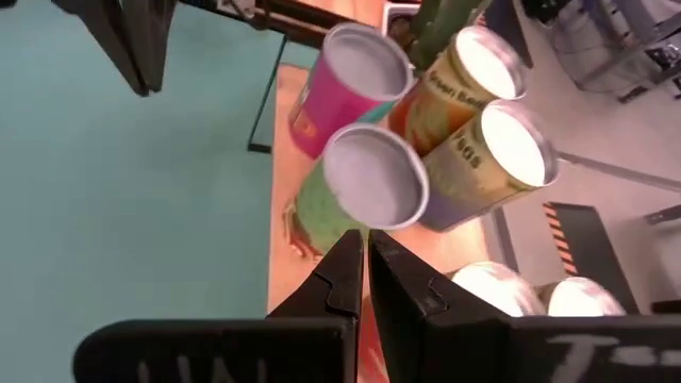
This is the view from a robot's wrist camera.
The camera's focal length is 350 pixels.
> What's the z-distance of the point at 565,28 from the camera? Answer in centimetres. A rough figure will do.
around 322 centimetres
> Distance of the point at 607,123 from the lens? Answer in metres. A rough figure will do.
around 2.72 metres
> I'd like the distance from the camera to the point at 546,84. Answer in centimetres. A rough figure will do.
around 263 centimetres
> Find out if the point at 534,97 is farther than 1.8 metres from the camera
yes
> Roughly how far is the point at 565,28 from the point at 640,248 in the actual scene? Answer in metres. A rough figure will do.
around 2.17 metres
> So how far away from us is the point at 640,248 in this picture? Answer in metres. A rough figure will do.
around 2.15 metres
